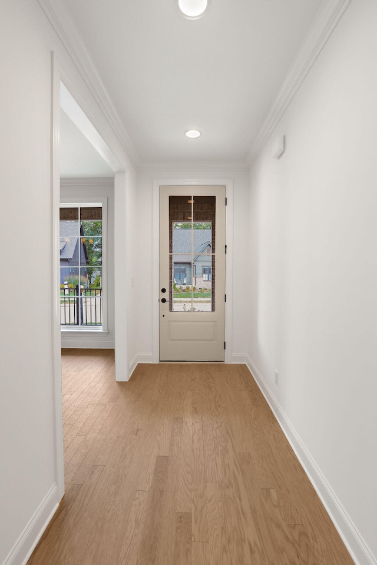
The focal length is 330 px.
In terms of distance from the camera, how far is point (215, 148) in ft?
12.0

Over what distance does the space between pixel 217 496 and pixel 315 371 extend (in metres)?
0.90

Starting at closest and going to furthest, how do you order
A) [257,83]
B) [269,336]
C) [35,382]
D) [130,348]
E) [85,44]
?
[35,382], [85,44], [257,83], [269,336], [130,348]

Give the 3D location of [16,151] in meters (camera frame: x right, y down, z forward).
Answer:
(-0.70, -0.53, 1.32)

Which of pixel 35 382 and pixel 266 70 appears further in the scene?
pixel 266 70

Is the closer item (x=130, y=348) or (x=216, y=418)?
(x=216, y=418)

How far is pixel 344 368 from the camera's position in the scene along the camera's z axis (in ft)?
5.15

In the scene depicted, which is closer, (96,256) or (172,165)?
(172,165)

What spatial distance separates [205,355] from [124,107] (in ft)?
9.91

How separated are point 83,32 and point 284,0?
43.1 inches

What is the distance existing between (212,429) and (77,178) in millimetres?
4183

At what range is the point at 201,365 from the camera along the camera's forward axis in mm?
4211

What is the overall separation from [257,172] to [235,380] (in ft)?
7.71

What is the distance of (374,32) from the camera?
1.31 m

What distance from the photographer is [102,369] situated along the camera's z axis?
4.11 meters

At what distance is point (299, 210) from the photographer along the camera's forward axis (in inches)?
88.1

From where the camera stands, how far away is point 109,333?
5176 millimetres

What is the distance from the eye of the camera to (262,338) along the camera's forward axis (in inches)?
134

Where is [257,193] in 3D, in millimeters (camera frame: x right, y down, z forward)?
(774, -991, 3645)

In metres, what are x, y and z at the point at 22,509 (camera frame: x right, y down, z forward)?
(-0.70, 0.95, 1.36)

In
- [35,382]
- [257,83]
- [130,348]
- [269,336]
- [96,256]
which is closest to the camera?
[35,382]

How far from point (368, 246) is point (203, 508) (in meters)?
1.54

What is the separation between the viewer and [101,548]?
4.77ft
